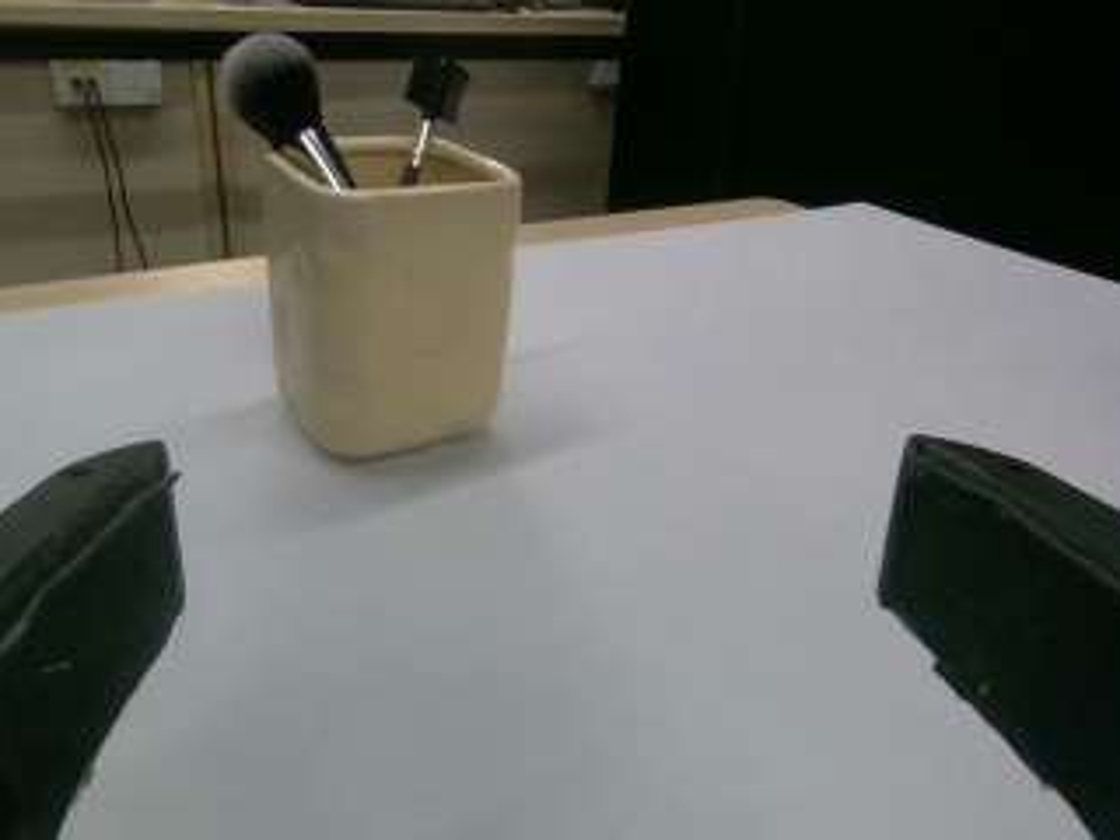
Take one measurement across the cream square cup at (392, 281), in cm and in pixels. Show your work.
True span ≈ 13.3 cm
Opposite edges: (392, 138), (392, 453)
Apparent span = 453 - 138 = 315 px
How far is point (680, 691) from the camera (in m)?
0.219
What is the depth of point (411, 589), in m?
0.248
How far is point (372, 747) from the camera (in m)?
0.198
